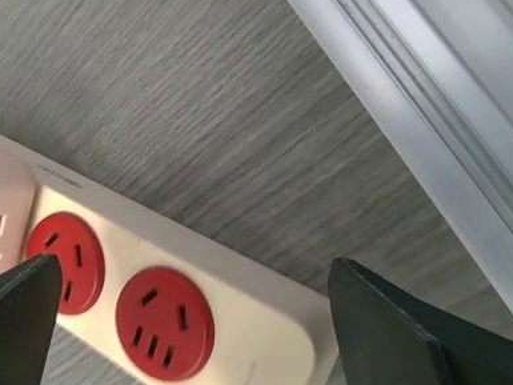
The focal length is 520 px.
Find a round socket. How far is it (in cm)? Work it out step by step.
Location: (165, 323)
Edges: (165, 268), (165, 380)
Apparent size = 380 - 268 = 112 px
Actual size: about 3.5 cm
Distance = focal length * actual size / apparent size = 520 * 3.5 / 112 = 16.2 cm
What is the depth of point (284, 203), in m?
0.18
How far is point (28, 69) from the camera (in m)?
0.24
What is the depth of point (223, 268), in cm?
16.6
